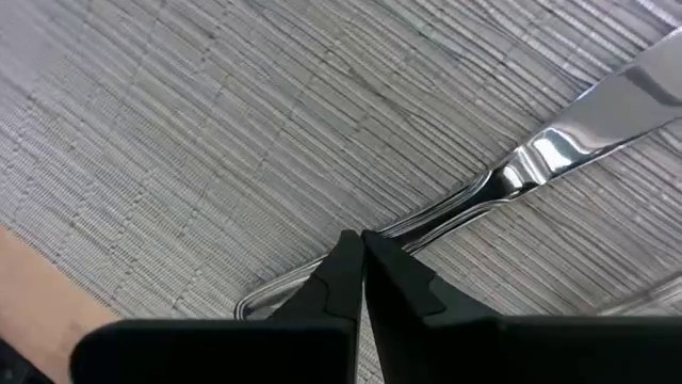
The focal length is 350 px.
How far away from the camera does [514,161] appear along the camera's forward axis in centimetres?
9.7

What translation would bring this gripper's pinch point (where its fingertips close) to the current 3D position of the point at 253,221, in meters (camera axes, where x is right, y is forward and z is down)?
(-0.040, 0.010, -0.009)

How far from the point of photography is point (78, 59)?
11.8 cm

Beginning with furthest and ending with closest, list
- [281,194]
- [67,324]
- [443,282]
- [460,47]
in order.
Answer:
[67,324] → [281,194] → [460,47] → [443,282]

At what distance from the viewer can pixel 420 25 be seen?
93 mm

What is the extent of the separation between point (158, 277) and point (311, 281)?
0.09m

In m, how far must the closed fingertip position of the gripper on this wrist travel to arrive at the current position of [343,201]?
0.02

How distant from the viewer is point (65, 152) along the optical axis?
129 millimetres

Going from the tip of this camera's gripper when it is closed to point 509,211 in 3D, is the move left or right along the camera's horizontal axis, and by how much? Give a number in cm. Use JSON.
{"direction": "right", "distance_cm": 3.9}

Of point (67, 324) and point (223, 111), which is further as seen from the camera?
point (67, 324)

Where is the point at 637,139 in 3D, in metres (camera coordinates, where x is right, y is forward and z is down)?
(0.078, 0.089, -0.014)

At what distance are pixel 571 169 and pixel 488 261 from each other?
0.115 ft

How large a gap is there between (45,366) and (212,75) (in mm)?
167

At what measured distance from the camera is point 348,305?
0.204ft

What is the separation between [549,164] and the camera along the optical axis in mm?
95

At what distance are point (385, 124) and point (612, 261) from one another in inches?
3.00

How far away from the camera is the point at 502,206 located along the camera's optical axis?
10.1 centimetres

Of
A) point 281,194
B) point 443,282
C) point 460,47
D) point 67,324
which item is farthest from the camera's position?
point 67,324

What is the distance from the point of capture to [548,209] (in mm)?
98

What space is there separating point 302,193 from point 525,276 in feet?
0.24

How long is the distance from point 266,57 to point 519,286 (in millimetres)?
104

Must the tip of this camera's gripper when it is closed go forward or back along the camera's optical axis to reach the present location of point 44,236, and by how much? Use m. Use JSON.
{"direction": "forward", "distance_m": 0.034}

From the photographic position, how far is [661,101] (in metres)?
0.09

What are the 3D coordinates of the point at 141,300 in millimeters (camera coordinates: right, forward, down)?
(-81, 141, 44)

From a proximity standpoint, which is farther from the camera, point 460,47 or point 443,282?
point 460,47

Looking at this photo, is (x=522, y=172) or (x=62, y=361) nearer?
(x=522, y=172)

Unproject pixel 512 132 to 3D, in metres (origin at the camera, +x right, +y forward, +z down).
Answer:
(0.048, 0.095, -0.017)
